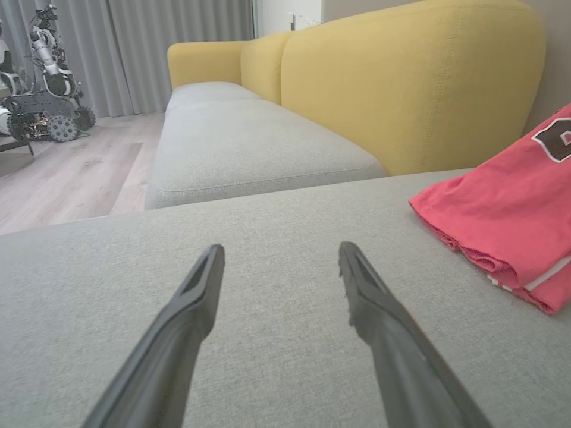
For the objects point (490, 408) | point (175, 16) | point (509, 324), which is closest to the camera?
point (490, 408)

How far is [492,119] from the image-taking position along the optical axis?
65.5cm

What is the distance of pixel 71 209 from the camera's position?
1.236 metres

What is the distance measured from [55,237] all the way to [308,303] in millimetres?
342

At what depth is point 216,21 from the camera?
3.124m

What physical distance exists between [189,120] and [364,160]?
2.115 ft

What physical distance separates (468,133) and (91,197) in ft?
4.897

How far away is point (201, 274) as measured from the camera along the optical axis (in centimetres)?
9.0

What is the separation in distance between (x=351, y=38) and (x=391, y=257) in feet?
2.742

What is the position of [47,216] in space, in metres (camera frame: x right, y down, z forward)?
(-1.007, 0.008, 1.187)

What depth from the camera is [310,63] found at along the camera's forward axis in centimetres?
116.1

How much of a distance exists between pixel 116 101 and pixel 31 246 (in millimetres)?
3445

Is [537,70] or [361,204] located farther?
[537,70]

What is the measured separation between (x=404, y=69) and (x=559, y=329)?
621mm

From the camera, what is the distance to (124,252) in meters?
0.316

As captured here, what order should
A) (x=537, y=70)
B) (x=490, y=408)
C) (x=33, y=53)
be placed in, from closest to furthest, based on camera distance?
(x=490, y=408)
(x=537, y=70)
(x=33, y=53)

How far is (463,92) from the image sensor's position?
2.000 ft

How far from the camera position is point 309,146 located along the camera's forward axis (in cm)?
73.6

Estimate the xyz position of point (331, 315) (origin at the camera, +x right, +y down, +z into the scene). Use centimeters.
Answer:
(3.6, 8.2, 23.1)

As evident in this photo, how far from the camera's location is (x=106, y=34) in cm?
287.5

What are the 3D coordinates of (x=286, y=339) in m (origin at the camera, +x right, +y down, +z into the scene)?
(0.001, 0.094, 0.213)

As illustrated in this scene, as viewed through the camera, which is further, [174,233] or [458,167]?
[458,167]

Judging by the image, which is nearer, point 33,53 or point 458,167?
point 458,167
